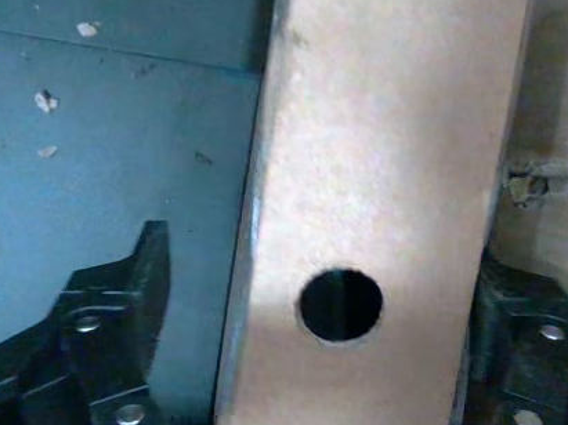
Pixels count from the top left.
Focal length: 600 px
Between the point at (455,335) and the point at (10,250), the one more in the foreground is the point at (455,335).
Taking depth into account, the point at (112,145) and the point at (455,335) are 0.188 metres apart.
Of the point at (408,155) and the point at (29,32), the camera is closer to the point at (408,155).
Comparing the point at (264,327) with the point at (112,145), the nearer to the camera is the point at (264,327).
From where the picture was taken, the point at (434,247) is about 0.122 metres away.
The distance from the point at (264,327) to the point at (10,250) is 0.189 metres.
